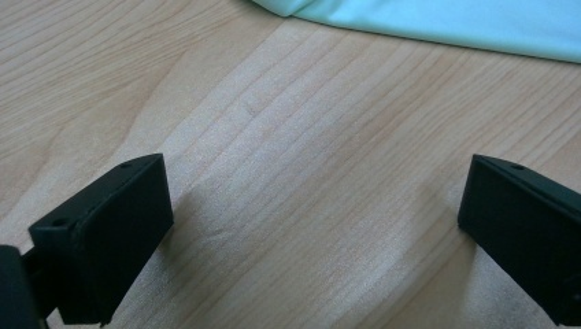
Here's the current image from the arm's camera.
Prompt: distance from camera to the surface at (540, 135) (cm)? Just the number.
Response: 11.0

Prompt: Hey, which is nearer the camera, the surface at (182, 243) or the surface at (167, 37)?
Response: surface at (182, 243)

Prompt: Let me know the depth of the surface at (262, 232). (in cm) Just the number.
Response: 9.5

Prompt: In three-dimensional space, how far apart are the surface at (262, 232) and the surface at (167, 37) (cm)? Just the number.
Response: 9.5

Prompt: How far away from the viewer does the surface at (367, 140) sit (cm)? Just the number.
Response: 10.8

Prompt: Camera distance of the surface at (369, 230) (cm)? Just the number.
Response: 9.5

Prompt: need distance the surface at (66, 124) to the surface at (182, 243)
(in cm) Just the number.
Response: 6.7

